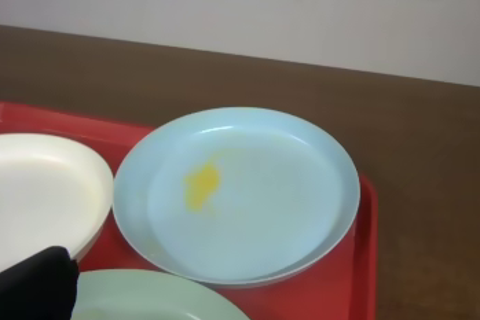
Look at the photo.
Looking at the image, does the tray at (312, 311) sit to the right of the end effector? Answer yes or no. Yes
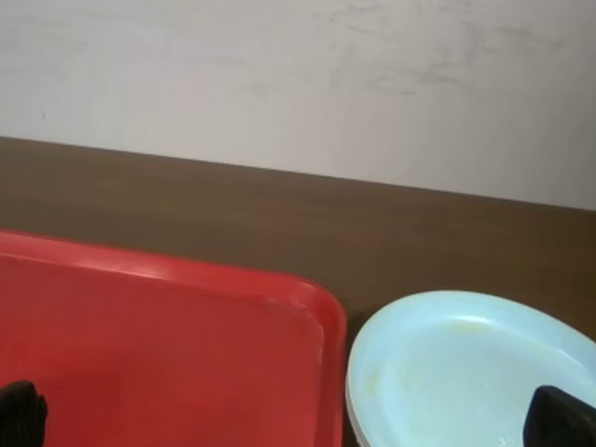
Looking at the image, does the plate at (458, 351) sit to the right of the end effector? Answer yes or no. Yes
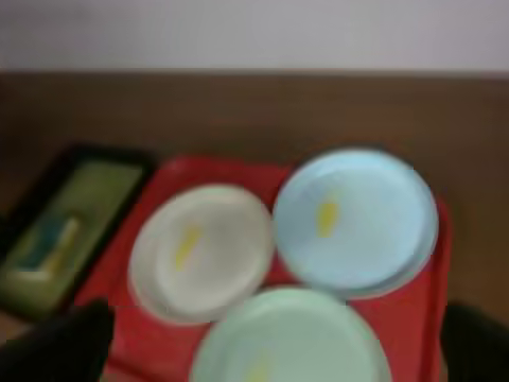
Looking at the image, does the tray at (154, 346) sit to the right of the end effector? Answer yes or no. No
